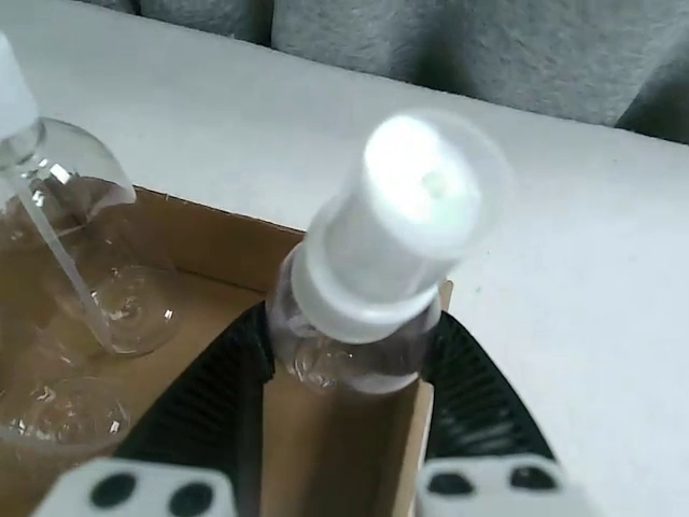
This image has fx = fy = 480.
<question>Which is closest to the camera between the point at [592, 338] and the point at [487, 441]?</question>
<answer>point at [487, 441]</answer>
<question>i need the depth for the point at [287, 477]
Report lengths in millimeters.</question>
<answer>197</answer>
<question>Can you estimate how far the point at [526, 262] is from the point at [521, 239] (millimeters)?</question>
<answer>14</answer>
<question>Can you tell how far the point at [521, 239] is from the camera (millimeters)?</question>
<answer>271</answer>
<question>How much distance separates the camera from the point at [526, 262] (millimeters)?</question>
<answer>264</answer>
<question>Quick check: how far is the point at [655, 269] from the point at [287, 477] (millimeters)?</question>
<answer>222</answer>
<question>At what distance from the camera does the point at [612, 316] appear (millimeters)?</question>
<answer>252</answer>
